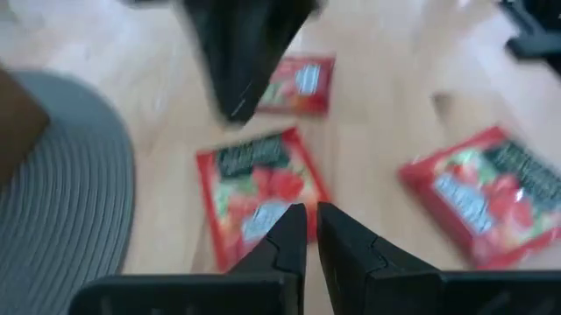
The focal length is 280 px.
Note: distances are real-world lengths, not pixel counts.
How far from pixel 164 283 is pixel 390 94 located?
0.643ft

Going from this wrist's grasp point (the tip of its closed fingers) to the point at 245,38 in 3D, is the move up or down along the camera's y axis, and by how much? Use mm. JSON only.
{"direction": "up", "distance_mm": 68}

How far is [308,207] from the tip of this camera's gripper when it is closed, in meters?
0.039

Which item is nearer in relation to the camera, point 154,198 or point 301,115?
point 154,198

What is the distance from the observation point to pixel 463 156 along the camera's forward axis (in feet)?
0.517

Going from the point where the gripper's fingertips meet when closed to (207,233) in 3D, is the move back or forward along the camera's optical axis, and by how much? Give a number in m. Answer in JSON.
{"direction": "forward", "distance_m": 0.035}

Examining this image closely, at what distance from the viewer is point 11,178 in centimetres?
17.4

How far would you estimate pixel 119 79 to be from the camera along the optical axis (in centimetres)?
23.2

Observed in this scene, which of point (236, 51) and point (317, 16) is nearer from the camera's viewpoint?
point (236, 51)

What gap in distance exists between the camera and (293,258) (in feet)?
0.210

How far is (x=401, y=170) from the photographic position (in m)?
0.155

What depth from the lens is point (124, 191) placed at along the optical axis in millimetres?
163

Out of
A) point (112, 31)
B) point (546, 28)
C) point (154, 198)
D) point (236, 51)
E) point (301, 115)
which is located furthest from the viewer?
point (112, 31)

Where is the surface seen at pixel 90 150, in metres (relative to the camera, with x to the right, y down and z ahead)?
(-0.126, -0.006, 0.184)

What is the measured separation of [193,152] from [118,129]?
0.200 ft

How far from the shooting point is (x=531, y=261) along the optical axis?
0.124 m

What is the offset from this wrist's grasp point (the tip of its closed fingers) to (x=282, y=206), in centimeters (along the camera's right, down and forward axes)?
(-1.0, 0.5, 4.0)

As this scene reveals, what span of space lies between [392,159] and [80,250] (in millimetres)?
175

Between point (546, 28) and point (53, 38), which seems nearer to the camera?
point (546, 28)

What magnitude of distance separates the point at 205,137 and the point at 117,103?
0.277ft

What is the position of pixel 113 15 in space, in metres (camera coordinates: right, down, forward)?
(-0.182, -0.156, 0.302)

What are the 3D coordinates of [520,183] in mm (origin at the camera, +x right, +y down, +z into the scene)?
(122, 12, 144)

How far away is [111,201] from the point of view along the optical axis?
0.522 feet

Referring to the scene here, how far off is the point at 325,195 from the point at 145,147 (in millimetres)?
120

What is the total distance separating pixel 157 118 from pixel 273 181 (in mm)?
101

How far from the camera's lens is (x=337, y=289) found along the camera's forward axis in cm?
8.2

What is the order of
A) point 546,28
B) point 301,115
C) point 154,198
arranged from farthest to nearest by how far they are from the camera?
point 546,28, point 301,115, point 154,198
